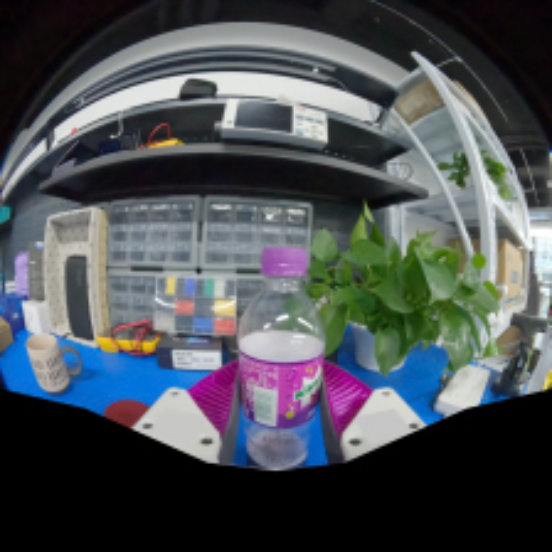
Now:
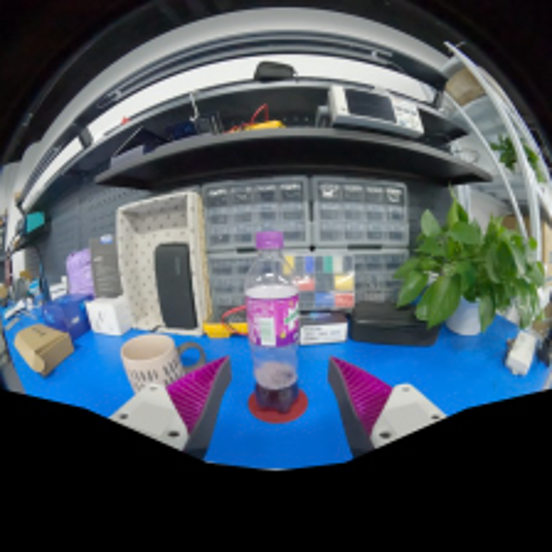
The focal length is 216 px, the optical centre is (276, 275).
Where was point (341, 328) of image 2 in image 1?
[214, 356]
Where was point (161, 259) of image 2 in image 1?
[69, 270]
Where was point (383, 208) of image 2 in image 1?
[280, 230]
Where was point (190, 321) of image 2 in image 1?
[88, 332]
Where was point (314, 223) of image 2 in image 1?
[201, 244]
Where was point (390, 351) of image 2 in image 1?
hidden
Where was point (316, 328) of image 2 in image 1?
[188, 353]
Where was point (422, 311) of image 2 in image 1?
hidden
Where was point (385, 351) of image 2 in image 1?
hidden
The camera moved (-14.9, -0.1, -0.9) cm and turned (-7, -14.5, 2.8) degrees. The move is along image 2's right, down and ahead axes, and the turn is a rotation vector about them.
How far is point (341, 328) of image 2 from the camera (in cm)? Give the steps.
Same point in image 1: (214, 356)
Lens distortion: too large to triangulate
Depth by eye ≈ 43.8 cm
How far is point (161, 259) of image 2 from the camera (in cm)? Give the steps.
Same point in image 1: (69, 270)
Lens distortion: too large to triangulate
Depth by eye ≈ 46.5 cm
